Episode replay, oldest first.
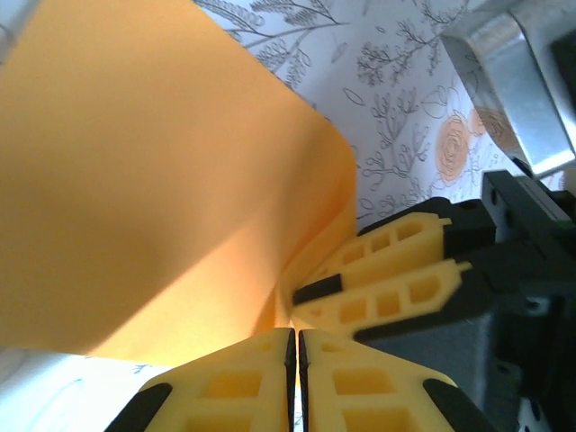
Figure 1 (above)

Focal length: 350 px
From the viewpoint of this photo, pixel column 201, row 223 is 0.11 metres away.
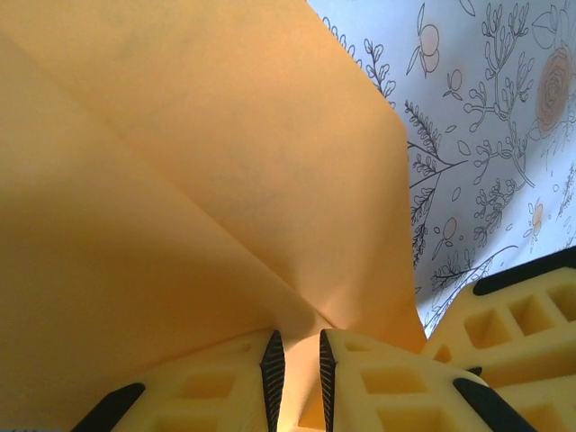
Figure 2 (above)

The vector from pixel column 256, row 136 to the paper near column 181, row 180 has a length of 0.02 metres.
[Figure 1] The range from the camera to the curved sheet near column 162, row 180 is 0.10 metres.
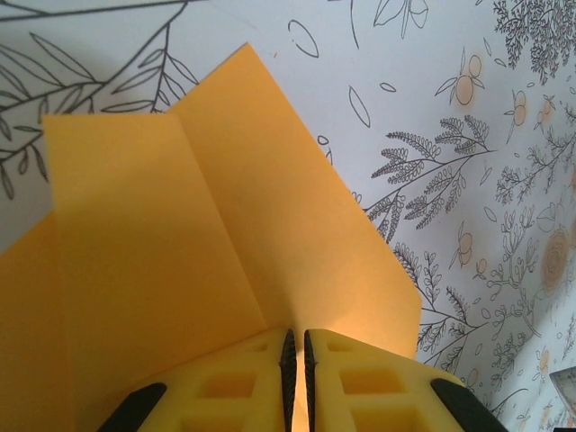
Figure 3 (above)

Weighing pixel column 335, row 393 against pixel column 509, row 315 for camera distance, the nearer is pixel column 335, row 393.
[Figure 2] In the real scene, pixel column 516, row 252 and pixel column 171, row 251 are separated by 0.19 metres, point to point.
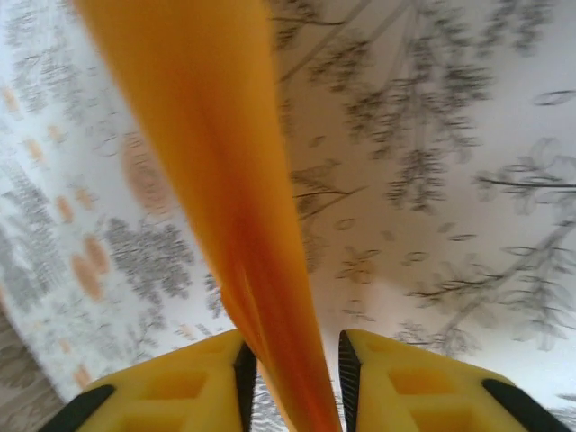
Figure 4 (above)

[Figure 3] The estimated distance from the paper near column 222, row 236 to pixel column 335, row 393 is 0.04 metres.
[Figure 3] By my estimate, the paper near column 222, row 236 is 0.08 metres from the camera.
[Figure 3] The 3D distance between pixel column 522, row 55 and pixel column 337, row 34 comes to 0.11 metres.
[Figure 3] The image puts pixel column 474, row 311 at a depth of 0.16 metres.
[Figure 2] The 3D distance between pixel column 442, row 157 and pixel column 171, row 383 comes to 0.11 metres.
